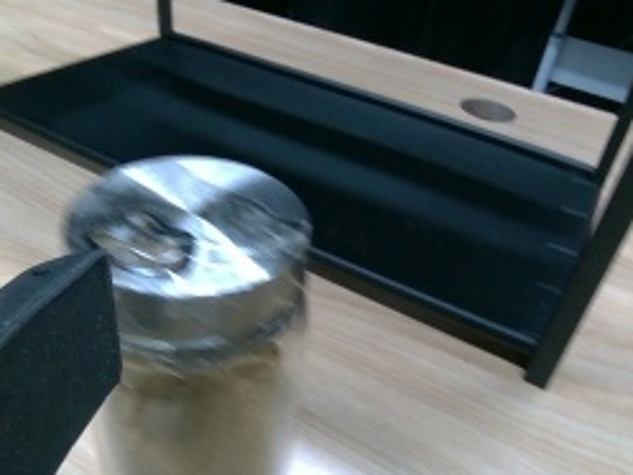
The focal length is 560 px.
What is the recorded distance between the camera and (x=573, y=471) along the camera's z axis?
0.171m

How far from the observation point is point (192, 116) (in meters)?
0.331

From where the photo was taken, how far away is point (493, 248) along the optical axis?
25.9cm

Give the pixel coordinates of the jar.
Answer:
(187, 346)

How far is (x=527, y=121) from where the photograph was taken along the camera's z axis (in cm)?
41.5

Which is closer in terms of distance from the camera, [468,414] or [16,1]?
[468,414]

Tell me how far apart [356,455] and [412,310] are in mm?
71

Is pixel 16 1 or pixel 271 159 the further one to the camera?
pixel 16 1

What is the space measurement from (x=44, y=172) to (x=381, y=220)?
0.164 metres

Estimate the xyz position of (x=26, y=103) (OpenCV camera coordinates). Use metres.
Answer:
(-0.161, -0.075, 0.312)

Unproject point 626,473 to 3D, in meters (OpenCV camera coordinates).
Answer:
(0.099, 0.075, 0.173)

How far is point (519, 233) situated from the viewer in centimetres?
27.4

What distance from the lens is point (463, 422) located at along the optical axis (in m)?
0.182

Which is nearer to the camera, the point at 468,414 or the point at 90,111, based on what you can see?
the point at 468,414

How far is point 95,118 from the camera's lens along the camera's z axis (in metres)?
0.311

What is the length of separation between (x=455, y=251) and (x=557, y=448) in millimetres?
98

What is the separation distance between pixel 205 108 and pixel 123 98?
4.9cm

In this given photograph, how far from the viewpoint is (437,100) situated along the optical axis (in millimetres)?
425
